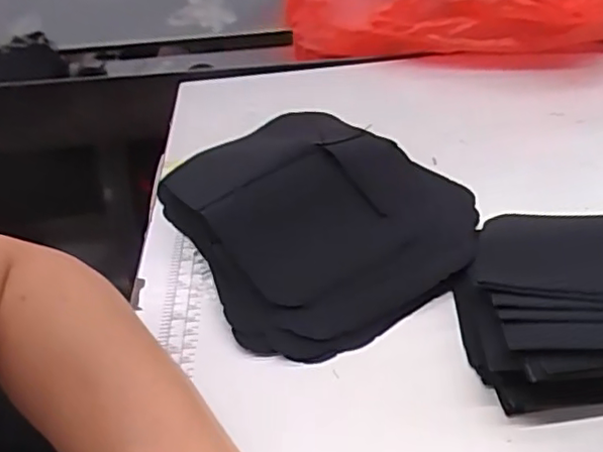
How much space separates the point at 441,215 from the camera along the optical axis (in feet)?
1.35

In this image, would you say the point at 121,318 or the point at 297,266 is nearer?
the point at 121,318

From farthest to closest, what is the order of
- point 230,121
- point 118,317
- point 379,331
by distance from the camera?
1. point 230,121
2. point 379,331
3. point 118,317

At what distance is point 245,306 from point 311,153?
0.419ft

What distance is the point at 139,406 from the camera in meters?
0.27

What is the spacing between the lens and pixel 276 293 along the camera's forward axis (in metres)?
0.36

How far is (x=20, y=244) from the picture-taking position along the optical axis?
0.33 m

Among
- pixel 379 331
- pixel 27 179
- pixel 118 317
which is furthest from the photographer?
pixel 27 179

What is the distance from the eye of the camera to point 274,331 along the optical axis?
0.35 meters

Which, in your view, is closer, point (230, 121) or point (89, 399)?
point (89, 399)

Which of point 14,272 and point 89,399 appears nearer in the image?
point 89,399

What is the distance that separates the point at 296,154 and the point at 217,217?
7.8 centimetres

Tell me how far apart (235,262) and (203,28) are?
485 mm

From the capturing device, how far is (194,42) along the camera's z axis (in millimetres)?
774

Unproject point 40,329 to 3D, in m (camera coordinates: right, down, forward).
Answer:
(-0.121, 0.048, 0.295)

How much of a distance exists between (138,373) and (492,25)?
1.390ft

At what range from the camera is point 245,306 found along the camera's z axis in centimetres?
35.9

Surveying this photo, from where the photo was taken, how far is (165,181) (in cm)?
47.5

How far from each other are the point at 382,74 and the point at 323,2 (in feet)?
0.36

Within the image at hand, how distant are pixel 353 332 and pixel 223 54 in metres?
0.50

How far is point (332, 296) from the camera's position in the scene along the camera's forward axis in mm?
358

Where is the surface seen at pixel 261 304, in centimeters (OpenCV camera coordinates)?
(-2.3, 4.5, 35.9)

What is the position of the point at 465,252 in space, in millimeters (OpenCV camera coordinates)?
(98, 16, 380)
